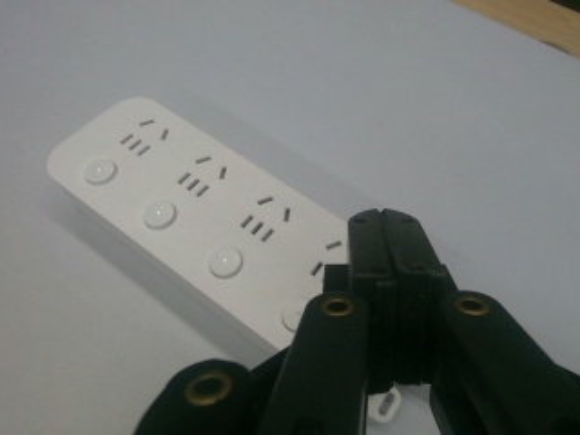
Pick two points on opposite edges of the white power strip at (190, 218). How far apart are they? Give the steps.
Physical span ≈ 6.6 cm
Opposite edges: (160, 259), (238, 157)
Span in the image = √((238 − 160)² + (259 − 157)²) = 128 px
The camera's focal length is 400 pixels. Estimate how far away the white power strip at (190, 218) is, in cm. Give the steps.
Depth = focal length × physical span / span in the image = 400 × 6.6 / 128 = 20.6 cm
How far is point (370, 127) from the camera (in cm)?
26.9
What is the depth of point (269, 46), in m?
0.301
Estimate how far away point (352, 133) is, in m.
0.265
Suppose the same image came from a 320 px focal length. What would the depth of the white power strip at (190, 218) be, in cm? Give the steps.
Depth = focal length × physical span / span in the image = 320 × 6.6 / 128 = 16.5 cm
